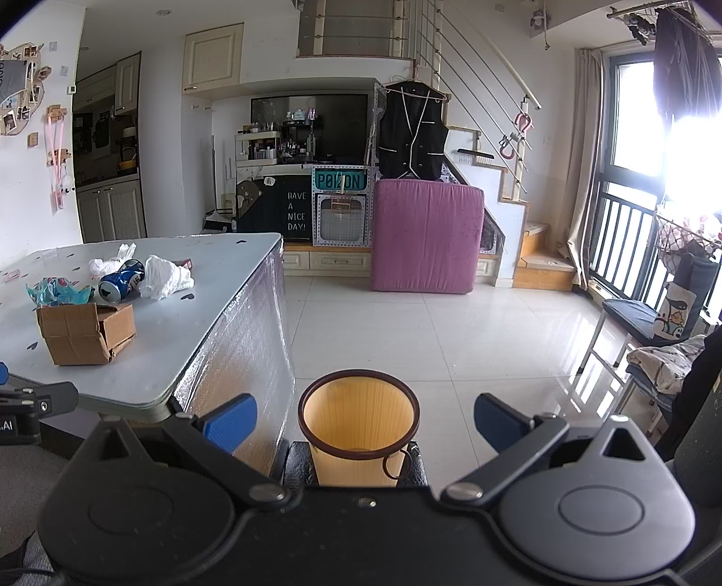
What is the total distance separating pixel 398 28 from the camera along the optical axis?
1647 mm

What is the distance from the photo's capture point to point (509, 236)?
236.8cm

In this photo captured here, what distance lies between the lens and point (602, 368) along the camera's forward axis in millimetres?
1626

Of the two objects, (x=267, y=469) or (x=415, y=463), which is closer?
(x=267, y=469)

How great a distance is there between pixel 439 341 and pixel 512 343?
44.8cm

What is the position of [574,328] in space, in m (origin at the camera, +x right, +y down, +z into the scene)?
(1.424, 0.105, 2.027)

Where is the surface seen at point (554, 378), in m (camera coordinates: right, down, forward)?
(0.982, 0.345, 1.565)

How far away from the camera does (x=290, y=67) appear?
1.764 metres

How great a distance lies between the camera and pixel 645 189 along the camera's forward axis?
5.807 ft

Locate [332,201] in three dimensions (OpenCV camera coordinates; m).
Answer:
(-0.252, -0.783, 2.248)

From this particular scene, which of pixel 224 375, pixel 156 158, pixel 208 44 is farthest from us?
pixel 156 158

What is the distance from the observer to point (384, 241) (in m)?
2.168

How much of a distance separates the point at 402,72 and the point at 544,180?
1618 mm

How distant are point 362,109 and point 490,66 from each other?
1.065 metres

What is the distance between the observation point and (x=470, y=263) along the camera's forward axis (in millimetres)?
2252

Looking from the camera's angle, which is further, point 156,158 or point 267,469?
point 156,158

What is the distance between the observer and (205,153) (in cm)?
235.7

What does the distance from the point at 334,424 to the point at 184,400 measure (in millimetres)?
488

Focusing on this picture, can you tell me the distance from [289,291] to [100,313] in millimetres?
1952

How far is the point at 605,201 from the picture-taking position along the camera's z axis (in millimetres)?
2248

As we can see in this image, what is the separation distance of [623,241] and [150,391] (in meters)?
2.969

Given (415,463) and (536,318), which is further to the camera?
(536,318)

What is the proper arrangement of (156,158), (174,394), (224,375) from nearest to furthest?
(174,394) → (224,375) → (156,158)
